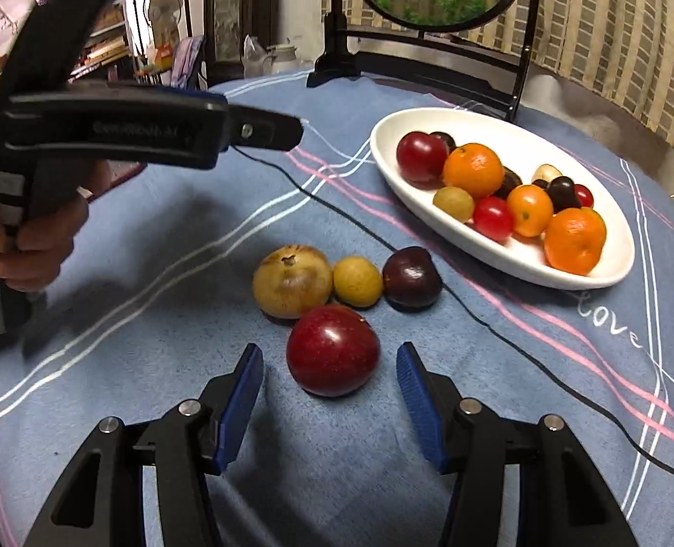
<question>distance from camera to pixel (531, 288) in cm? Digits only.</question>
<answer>16.3</answer>
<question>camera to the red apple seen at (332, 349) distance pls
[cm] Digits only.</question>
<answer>10.8</answer>
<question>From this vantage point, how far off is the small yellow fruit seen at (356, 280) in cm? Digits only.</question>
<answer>14.7</answer>
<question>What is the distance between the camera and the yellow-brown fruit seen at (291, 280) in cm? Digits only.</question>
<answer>13.4</answer>
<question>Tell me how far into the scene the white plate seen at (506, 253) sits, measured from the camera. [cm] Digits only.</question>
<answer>13.6</answer>
